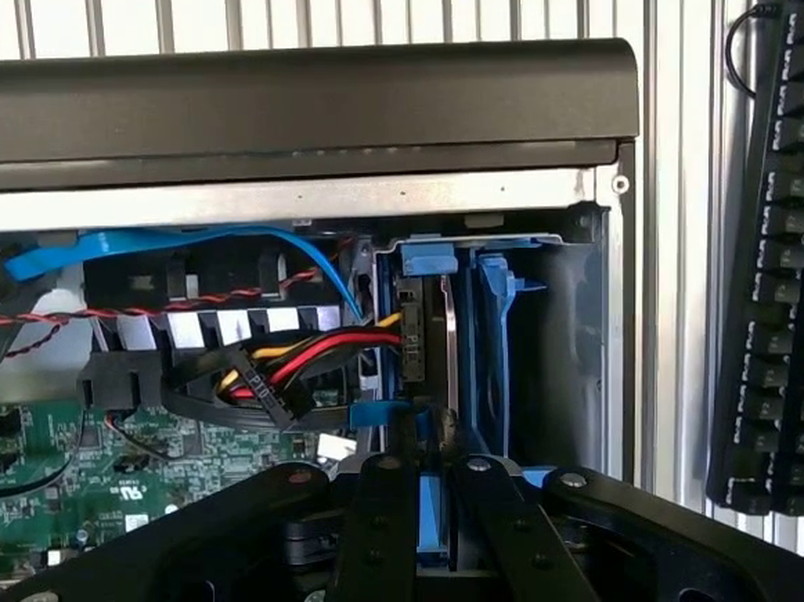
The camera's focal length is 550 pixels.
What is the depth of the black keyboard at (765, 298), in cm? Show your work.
Physical size ≈ 28.6 cm
Endpoints: (765, 21), (765, 512)
Apparent size = 512 − 21 = 491 px
Distance from the camera = focal length × physical size ÷ apparent size = 550 × 28.6 ÷ 491 = 32.0 cm
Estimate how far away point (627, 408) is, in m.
0.162
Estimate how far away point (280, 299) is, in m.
0.222
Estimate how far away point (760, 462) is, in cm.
31.8
